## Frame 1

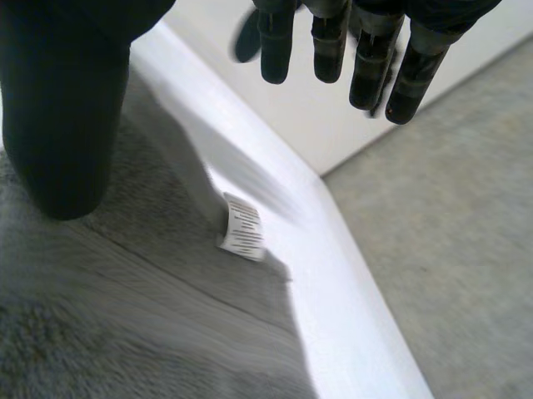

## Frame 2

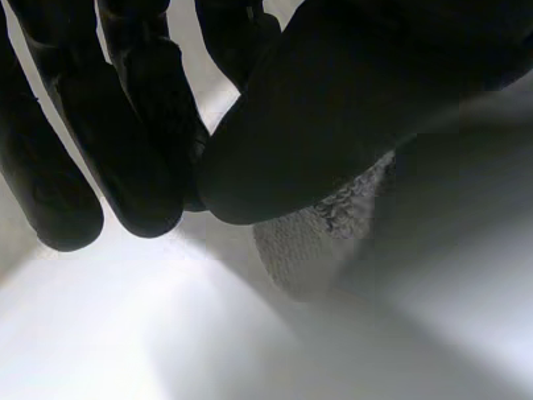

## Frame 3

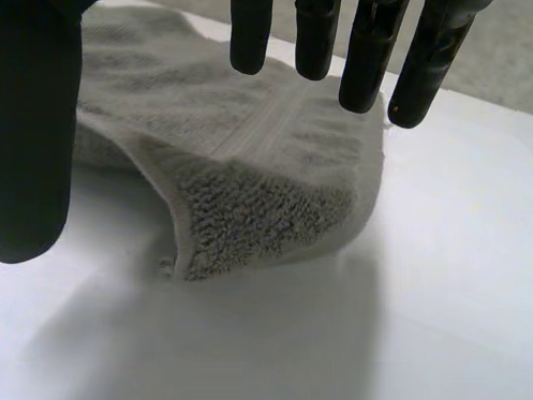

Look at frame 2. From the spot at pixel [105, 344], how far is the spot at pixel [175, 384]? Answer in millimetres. A straight line from the spot at pixel [105, 344] to the spot at pixel [175, 384] would be 94mm long.
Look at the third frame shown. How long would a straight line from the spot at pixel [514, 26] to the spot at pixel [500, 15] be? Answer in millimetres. The real-world distance between the spot at pixel [514, 26] and the spot at pixel [500, 15] is approximately 25mm.
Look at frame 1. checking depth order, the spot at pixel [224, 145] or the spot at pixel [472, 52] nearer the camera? Between the spot at pixel [224, 145] and the spot at pixel [472, 52], the one closer to the camera is the spot at pixel [224, 145].
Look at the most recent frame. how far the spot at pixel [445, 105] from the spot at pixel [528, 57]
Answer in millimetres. The actual distance between the spot at pixel [445, 105] and the spot at pixel [528, 57] is close to 164mm.
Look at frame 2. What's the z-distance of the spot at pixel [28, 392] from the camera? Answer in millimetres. The distance between the lens and the spot at pixel [28, 392] is 321mm.
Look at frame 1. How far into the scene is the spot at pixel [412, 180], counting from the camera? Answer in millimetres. The distance between the camera and the spot at pixel [412, 180] comes out to 768mm.
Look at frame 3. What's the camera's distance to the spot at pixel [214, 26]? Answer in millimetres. From the lens, the spot at pixel [214, 26] is about 642mm away.
